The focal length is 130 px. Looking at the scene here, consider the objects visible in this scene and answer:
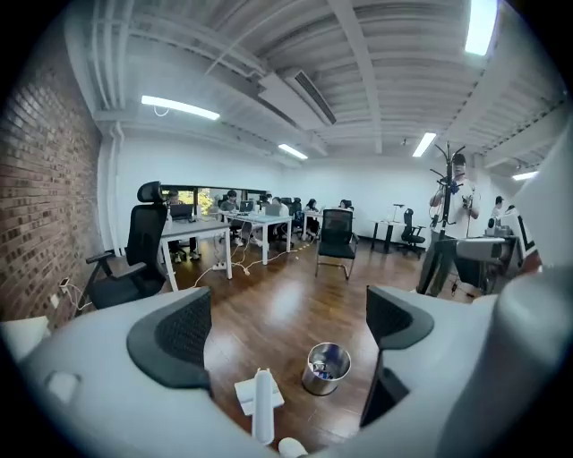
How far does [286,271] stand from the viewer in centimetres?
199.9

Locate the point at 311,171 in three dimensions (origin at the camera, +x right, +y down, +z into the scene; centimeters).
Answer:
(79.1, -193.3, 461.1)

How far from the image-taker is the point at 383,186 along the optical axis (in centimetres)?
337.2

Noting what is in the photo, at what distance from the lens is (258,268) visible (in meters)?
2.017

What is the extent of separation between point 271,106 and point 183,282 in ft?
10.003

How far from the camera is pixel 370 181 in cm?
356.7

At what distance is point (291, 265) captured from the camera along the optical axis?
2209mm

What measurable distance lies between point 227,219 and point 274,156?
2.408 m

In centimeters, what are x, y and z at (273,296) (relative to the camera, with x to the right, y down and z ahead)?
(-17.6, 81.7, 143.3)

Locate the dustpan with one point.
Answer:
[260, 394]

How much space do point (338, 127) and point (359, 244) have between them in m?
3.062

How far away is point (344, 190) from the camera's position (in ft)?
13.313

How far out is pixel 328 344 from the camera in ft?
2.092

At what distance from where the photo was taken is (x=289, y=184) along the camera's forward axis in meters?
5.181

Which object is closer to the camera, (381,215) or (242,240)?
(242,240)

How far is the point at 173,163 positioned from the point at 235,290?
9.779 feet

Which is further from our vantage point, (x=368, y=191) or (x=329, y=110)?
(x=368, y=191)

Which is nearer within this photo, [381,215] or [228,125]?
[228,125]
